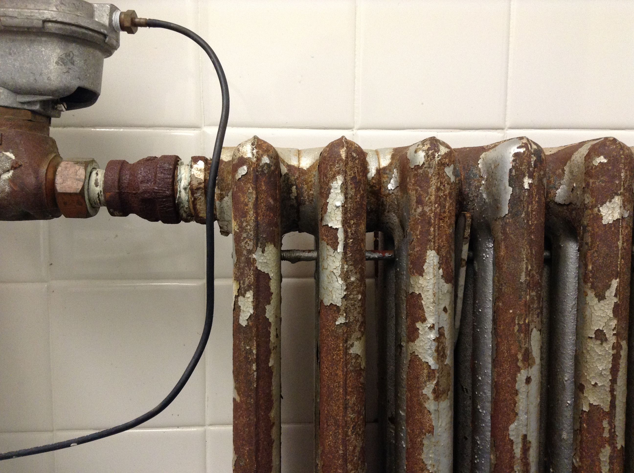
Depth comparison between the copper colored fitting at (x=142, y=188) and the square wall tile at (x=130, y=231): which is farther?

The more distant is the square wall tile.

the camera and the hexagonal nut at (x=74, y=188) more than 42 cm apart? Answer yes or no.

No

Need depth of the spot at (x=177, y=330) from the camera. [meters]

Depth: 0.402 m.

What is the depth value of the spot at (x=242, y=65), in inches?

Approximately 15.3 in.

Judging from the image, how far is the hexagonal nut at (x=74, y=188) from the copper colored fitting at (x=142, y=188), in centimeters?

Straight line: 4.0 cm.

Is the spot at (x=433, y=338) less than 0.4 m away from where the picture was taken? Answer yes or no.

Yes

